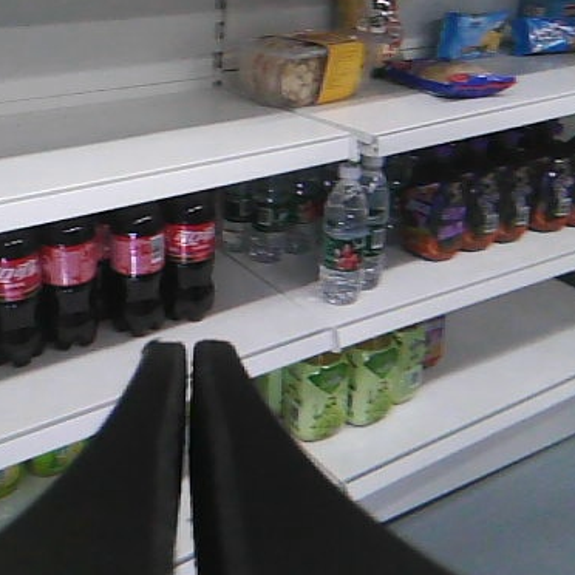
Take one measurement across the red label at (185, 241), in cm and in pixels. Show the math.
Real size ≈ 6.9 cm
Edges: (166, 241), (214, 241)
Size in the image = 214 - 166 = 48 px
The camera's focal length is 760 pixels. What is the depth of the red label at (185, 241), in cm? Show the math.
Distance from the camera = focal length * real size / size in the image = 760 * 6.9 / 48 = 109.2 cm
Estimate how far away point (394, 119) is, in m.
1.082
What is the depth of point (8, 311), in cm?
98.4
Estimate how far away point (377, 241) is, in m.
1.186
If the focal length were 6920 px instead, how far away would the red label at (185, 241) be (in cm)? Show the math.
Distance from the camera = focal length * real size / size in the image = 6920 * 6.9 / 48 = 994.8 cm
